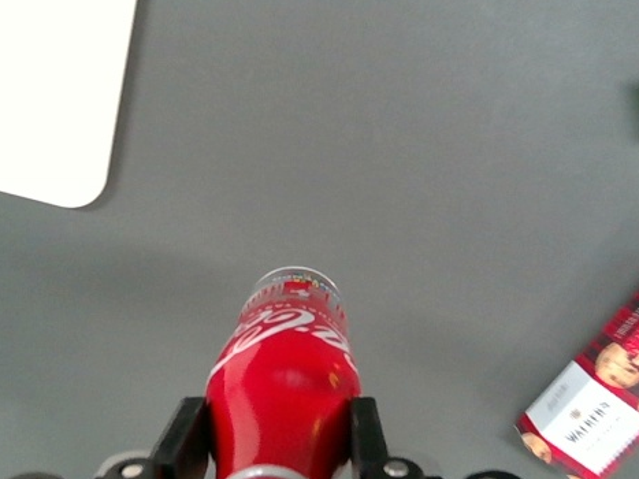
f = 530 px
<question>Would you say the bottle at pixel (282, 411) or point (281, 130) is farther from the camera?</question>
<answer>point (281, 130)</answer>
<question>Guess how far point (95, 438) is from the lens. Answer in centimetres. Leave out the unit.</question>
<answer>54.1</answer>
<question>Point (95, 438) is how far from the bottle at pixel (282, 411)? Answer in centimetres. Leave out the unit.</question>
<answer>48.8</answer>
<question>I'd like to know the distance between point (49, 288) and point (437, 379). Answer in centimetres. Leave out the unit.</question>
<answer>39.4</answer>
